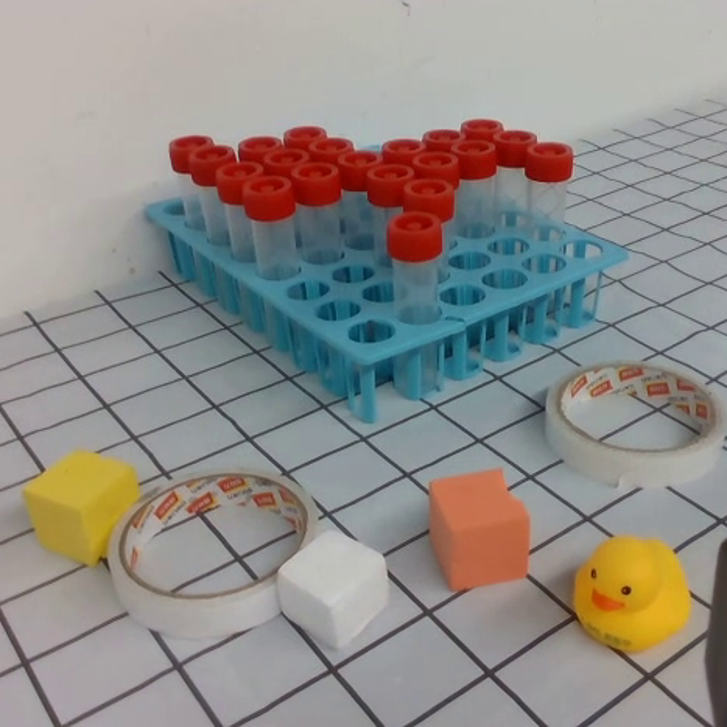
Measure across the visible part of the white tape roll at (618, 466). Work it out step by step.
Physical size ≈ 9.1 cm
Edges: (547, 418), (724, 431)
Size in the image = sqrt((724 - 547)^2 + (431 - 418)^2) = 177 px
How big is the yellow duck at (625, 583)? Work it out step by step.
Physical size ≈ 4.4 cm
Edges: (604, 541), (655, 643)
Size in the image = sqrt((655 - 604)^2 + (643 - 541)^2) = 114 px
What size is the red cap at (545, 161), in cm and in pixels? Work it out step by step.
Physical size ≈ 2.9 cm
Edges: (526, 161), (573, 161)
Size in the image = 573 - 526 = 47 px
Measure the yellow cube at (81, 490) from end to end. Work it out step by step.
Physical size ≈ 4.9 cm
Edges: (48, 549), (102, 456)
Size in the image = sqrt((102 - 48)^2 + (549 - 456)^2) = 108 px
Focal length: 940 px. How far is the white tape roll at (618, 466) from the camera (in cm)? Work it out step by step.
Depth = focal length * physical size / size in the image = 940 * 9.1 / 177 = 48.3 cm
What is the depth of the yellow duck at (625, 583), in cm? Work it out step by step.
Depth = focal length * physical size / size in the image = 940 * 4.4 / 114 = 36.3 cm
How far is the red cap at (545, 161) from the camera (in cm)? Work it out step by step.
Depth = focal length * physical size / size in the image = 940 * 2.9 / 47 = 58.0 cm
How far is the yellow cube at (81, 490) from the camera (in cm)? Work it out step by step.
Depth = focal length * physical size / size in the image = 940 * 4.9 / 108 = 42.6 cm
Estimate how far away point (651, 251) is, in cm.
72.8
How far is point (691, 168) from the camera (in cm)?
88.7
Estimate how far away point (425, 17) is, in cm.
78.1
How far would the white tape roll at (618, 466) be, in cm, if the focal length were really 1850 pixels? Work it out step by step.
Depth = focal length * physical size / size in the image = 1850 * 9.1 / 177 = 95.1 cm
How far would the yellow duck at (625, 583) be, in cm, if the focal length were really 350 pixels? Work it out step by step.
Depth = focal length * physical size / size in the image = 350 * 4.4 / 114 = 13.5 cm
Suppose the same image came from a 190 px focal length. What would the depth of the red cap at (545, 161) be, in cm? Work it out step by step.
Depth = focal length * physical size / size in the image = 190 * 2.9 / 47 = 11.7 cm
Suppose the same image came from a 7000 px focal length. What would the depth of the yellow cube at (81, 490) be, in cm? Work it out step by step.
Depth = focal length * physical size / size in the image = 7000 * 4.9 / 108 = 317.6 cm
